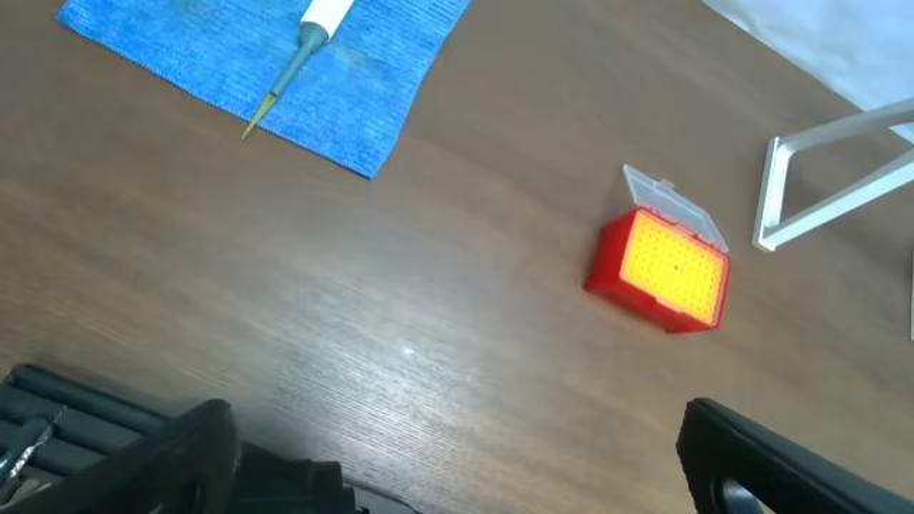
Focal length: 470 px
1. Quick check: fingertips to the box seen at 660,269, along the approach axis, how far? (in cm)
~34.1 cm
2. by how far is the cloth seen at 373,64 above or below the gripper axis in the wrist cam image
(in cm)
4.0 cm up
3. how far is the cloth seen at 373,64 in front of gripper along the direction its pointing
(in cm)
~43.4 cm
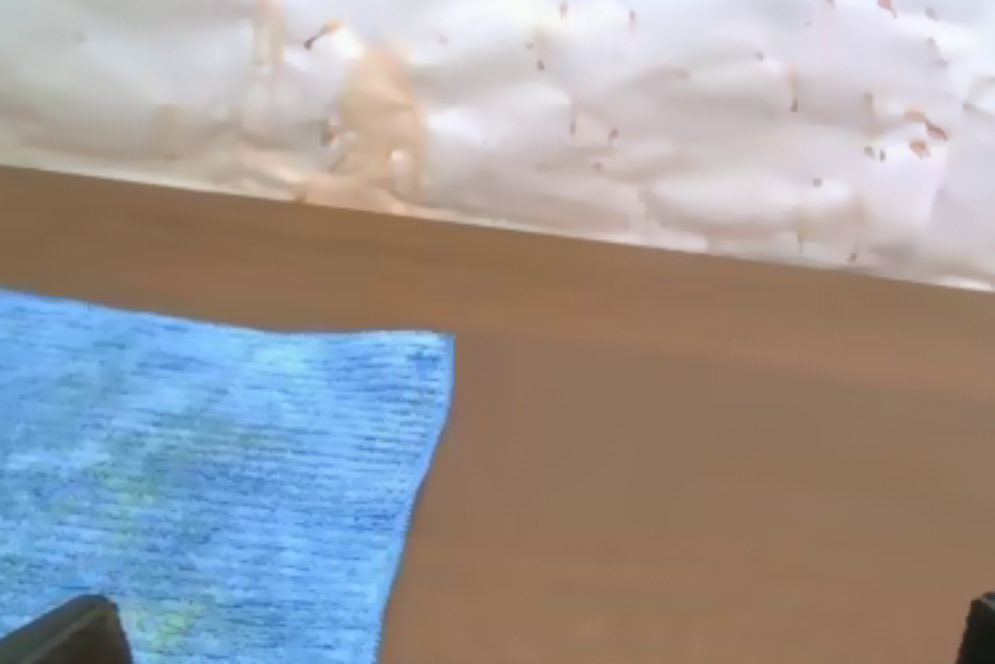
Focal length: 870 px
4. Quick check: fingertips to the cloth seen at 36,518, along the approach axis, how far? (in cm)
~17.9 cm
